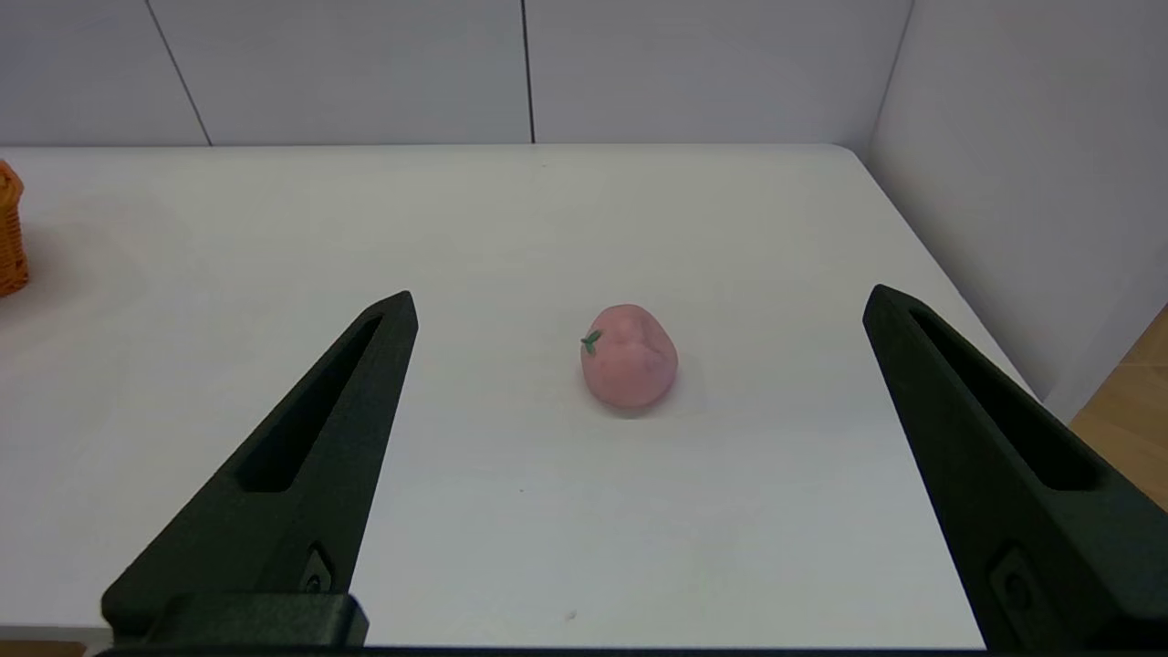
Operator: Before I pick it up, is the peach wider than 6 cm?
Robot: Yep
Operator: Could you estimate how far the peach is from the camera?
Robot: About 44.0 cm
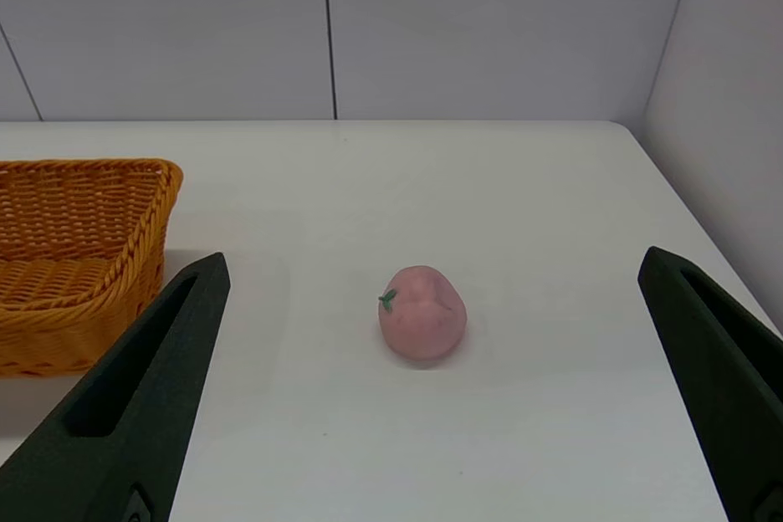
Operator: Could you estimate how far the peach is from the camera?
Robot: About 44.1 cm
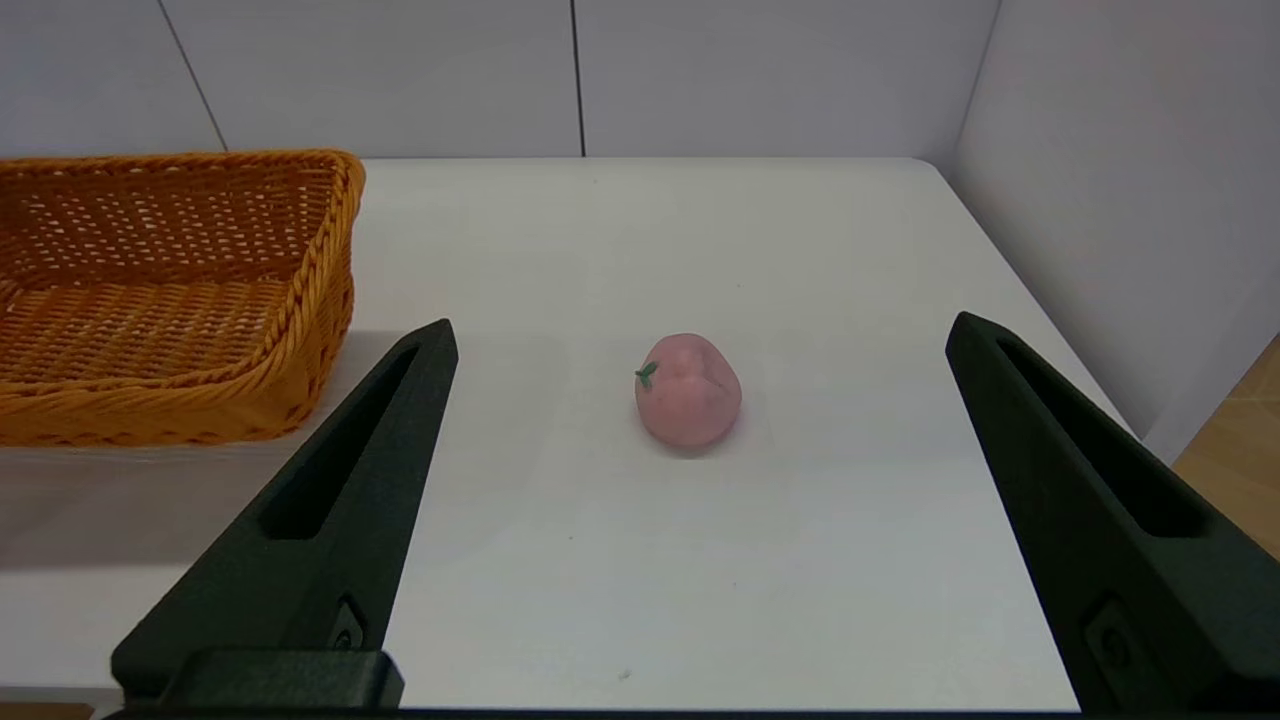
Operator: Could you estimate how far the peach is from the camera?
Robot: About 44.0 cm
